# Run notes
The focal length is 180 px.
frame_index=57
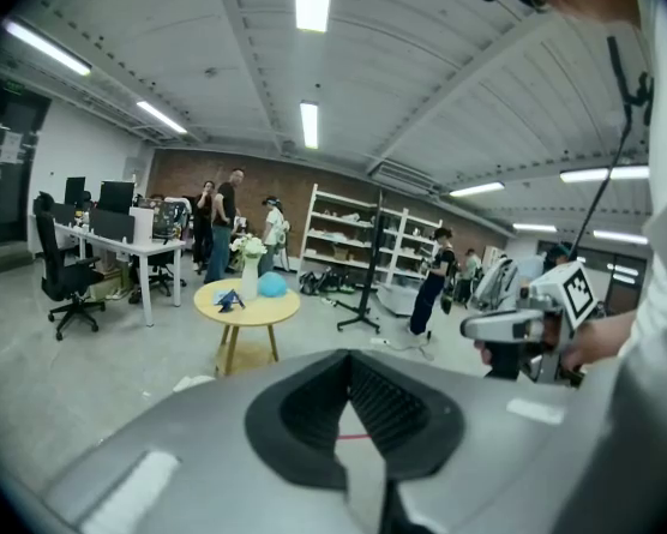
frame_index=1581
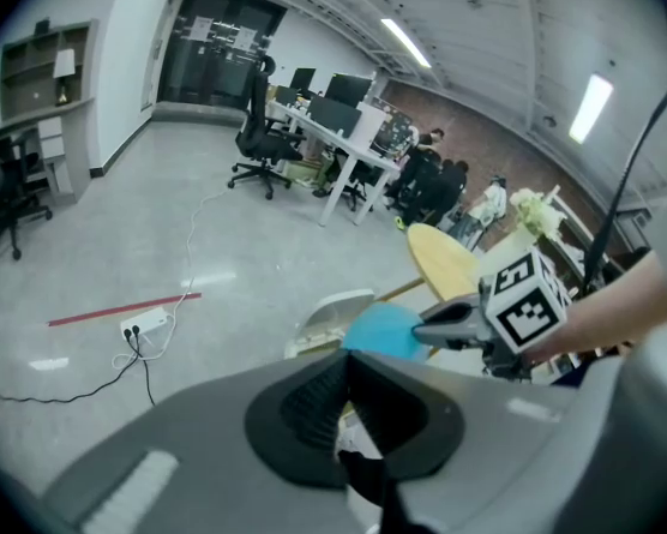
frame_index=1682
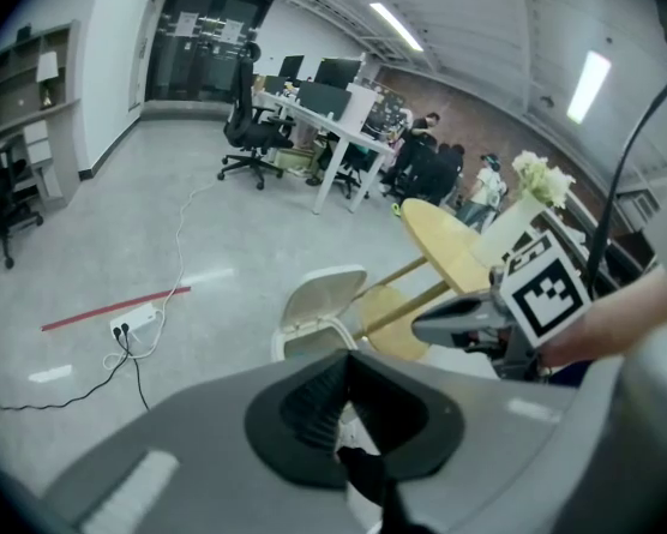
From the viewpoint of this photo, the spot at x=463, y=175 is 2.63m away.
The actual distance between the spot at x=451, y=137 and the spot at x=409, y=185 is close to 1.74m.
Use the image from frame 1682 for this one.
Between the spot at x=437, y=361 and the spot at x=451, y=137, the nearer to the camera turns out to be the spot at x=437, y=361.
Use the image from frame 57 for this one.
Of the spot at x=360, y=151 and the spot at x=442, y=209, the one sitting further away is the spot at x=442, y=209.
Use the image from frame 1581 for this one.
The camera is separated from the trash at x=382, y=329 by 0.27m.
